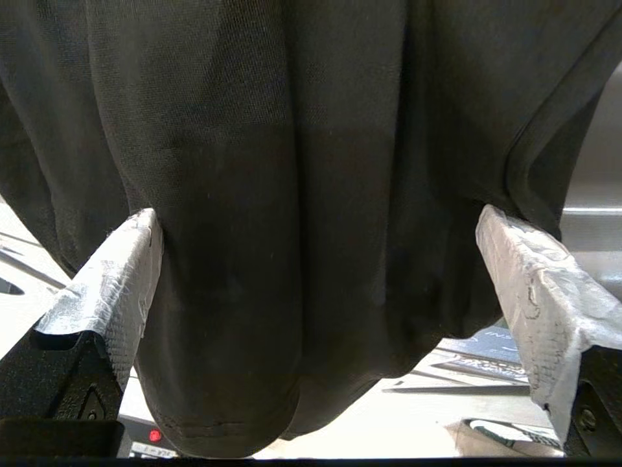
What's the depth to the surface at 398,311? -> 5.6 in
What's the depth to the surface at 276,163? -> 4.1 in
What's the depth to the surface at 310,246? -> 4.9 in
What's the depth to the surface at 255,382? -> 5.5 in
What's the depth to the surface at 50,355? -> 2.8 in
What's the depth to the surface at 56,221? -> 5.6 in
